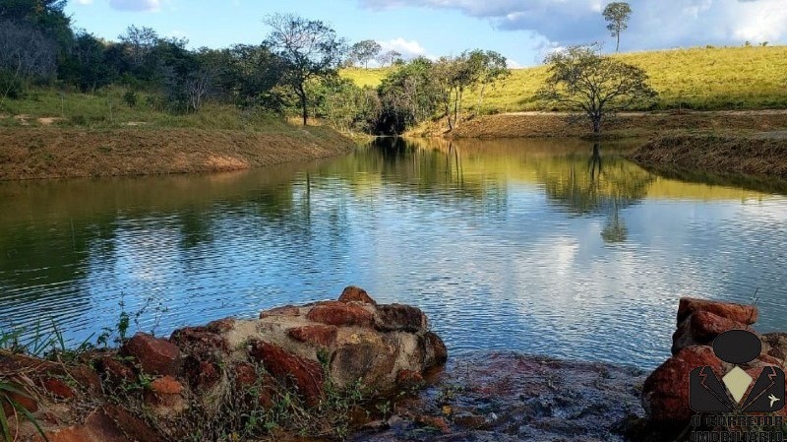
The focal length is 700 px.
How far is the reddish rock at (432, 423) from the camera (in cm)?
696.3
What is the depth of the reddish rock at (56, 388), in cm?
582.0
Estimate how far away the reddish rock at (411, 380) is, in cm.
823.4
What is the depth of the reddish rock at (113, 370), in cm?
639.1
